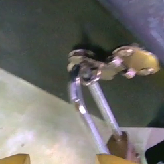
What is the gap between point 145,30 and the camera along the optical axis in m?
0.09

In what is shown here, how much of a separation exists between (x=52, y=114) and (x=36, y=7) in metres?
0.10

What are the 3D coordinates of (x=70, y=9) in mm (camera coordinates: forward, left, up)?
(77, 3, 22)

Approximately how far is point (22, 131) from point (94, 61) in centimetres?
7.3

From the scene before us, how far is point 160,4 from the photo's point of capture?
0.10 metres

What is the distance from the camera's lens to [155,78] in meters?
0.11

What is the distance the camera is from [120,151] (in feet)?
0.55

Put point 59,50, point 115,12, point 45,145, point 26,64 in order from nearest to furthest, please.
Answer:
point 115,12, point 59,50, point 26,64, point 45,145

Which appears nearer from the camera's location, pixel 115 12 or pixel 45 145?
pixel 115 12

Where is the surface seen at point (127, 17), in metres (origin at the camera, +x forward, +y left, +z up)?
(0.081, -0.014, 0.020)

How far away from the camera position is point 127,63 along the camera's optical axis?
0.315ft

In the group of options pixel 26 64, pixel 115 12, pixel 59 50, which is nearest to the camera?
pixel 115 12

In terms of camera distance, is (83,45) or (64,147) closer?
(83,45)

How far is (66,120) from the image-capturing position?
17.9 centimetres

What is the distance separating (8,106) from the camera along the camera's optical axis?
0.471 ft

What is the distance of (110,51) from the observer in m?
0.10

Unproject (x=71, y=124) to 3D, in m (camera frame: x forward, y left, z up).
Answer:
(0.183, 0.008, -0.029)

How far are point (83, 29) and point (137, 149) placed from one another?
0.618ft

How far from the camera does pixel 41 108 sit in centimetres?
16.3

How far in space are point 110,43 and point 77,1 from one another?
0.92 inches

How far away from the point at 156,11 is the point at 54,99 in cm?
9.5

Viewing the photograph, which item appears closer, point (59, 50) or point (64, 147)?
point (59, 50)

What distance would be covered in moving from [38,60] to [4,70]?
3.6 centimetres
